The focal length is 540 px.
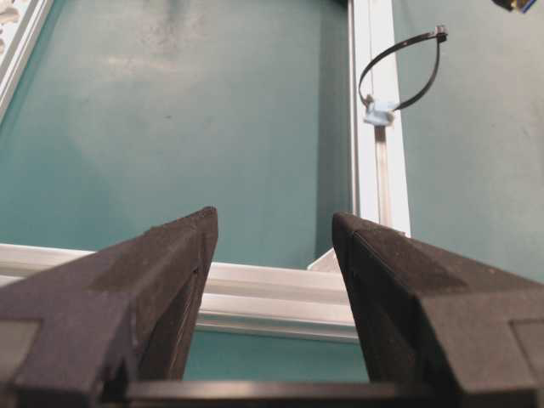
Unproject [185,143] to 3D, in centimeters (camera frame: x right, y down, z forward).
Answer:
(-5.3, -4.0, 37.5)

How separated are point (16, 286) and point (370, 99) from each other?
297mm

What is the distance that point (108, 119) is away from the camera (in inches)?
14.98

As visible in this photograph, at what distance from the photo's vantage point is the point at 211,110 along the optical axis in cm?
39.2

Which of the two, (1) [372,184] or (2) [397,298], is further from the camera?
(1) [372,184]

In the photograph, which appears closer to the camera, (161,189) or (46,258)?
(46,258)

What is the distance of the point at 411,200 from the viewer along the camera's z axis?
1.199 feet

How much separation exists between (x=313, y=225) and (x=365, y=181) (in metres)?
0.044

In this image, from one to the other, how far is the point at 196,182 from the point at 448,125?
19.4cm

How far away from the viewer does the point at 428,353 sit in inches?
3.29

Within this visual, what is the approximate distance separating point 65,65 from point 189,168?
13.3 cm

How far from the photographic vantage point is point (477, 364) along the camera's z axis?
0.077 m

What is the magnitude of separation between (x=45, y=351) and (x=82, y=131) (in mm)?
307

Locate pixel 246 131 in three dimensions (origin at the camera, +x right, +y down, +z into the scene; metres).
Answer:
(-0.011, -0.049, 0.384)

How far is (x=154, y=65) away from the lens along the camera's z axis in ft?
1.351

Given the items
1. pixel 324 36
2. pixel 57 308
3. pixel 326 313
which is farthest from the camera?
pixel 324 36

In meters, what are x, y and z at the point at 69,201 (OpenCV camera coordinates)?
(-0.123, 0.000, 0.343)

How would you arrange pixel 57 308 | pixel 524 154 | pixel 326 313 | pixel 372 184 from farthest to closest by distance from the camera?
1. pixel 524 154
2. pixel 372 184
3. pixel 326 313
4. pixel 57 308

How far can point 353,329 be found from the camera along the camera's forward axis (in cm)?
29.5

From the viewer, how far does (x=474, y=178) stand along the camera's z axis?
0.380 m

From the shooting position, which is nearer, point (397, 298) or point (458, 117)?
point (397, 298)

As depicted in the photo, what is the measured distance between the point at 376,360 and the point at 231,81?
321mm

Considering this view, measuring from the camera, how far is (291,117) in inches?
15.51
